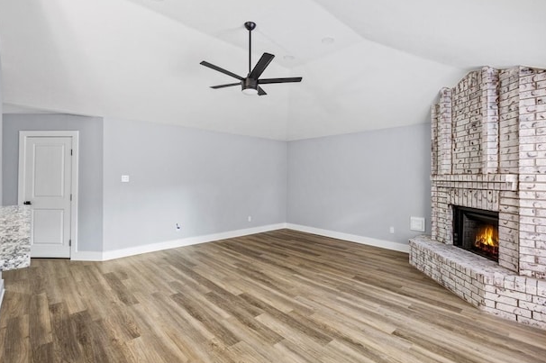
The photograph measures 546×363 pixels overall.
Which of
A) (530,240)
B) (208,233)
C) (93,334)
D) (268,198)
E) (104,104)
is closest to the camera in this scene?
(93,334)

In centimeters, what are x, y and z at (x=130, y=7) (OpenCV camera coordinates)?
(-160, -195, 301)

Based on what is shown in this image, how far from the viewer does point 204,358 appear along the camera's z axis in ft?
6.68

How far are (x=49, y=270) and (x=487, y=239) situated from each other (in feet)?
20.0

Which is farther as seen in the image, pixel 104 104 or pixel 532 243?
pixel 104 104

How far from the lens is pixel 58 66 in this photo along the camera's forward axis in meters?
3.47

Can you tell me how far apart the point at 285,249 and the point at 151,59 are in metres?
3.80

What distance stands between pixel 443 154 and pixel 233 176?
13.4 feet

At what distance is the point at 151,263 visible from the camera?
4235mm

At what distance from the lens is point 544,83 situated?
9.05 ft

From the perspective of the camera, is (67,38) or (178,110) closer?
(67,38)

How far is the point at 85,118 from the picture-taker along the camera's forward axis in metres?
4.47

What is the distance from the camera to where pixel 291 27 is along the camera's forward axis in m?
3.40

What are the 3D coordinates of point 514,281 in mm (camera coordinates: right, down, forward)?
(2382, 985, 2653)

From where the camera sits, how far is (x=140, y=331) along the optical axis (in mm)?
2399

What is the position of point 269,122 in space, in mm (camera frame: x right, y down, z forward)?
(-70, -1340, 6155)

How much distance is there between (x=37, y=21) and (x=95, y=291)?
310 cm

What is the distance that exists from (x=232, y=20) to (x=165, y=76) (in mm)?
1463

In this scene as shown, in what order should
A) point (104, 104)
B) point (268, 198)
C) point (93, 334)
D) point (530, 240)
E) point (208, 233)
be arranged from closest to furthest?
point (93, 334), point (530, 240), point (104, 104), point (208, 233), point (268, 198)

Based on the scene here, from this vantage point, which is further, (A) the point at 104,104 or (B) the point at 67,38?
(A) the point at 104,104

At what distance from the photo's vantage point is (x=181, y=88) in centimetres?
443

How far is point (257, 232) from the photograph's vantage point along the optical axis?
6538 mm

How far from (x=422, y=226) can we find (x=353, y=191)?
1.47 metres
